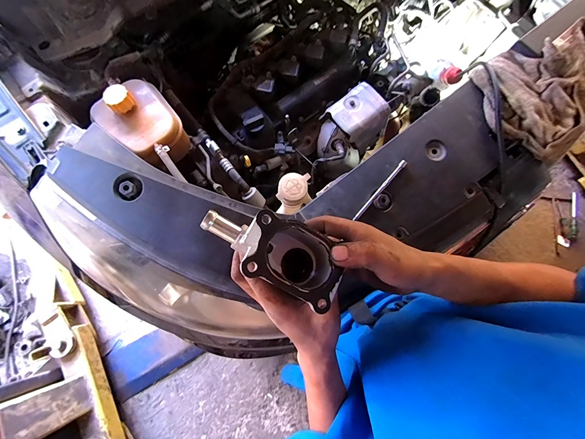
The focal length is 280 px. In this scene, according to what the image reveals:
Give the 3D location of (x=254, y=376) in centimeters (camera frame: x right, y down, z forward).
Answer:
(-18.0, 74.8, 135.1)

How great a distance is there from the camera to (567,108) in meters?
0.553

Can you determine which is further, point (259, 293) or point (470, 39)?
point (470, 39)

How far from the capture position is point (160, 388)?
1372 mm

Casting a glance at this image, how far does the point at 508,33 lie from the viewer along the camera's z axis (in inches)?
35.15

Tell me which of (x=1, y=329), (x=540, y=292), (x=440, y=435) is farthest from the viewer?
(x=1, y=329)

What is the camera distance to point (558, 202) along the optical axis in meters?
1.481

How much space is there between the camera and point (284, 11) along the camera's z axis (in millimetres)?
1010

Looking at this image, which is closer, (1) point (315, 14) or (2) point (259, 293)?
(2) point (259, 293)

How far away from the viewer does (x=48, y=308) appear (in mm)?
1231

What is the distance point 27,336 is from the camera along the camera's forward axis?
1.459 m

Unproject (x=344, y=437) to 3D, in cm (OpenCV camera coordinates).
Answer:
(5.2, 21.9, 28.4)

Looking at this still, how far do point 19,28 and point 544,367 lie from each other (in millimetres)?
994

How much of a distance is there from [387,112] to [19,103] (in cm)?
81.2

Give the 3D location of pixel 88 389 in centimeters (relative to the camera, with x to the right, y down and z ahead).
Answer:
(-84.4, 70.7, 117.4)

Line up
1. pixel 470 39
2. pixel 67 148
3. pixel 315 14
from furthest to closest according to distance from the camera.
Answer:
pixel 470 39, pixel 315 14, pixel 67 148

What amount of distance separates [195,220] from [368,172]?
330 mm

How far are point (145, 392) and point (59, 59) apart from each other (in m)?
1.424

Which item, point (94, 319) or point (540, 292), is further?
point (94, 319)

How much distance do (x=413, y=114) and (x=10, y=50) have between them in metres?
0.994

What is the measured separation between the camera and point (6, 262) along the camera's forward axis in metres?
1.552

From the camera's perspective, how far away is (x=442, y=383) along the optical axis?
0.851ft

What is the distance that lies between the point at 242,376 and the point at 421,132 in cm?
131.5
